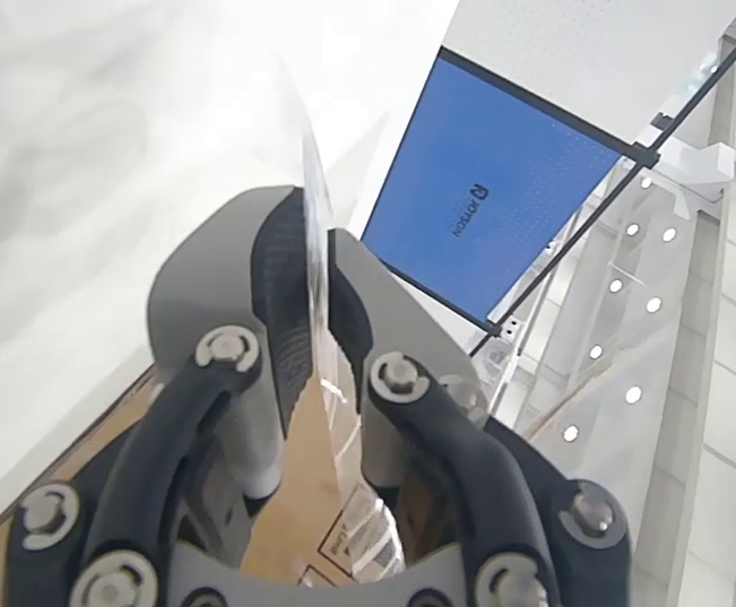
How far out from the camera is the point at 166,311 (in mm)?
100

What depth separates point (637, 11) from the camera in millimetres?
1943

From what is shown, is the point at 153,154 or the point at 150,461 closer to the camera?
the point at 150,461

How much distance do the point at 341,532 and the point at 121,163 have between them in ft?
0.582

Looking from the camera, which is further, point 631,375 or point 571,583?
point 631,375

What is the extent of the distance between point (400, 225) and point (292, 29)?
10.030ft

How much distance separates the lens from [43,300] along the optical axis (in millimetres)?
146

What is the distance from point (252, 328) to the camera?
0.322ft

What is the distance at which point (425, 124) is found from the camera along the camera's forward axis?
266.9cm

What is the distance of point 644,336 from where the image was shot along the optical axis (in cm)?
655.3

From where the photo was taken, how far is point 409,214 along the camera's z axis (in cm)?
311.5

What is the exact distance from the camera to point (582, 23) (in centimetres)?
204.7

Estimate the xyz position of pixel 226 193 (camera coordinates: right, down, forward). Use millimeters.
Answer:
(-57, -44, 213)

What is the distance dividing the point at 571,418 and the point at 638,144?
5.245 metres

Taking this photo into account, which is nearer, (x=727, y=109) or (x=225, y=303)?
(x=225, y=303)

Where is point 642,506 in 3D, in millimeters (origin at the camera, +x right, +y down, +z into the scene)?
(2816, 2090, 6019)

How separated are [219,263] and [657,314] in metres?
7.196

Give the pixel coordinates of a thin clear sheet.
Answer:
(317,172)
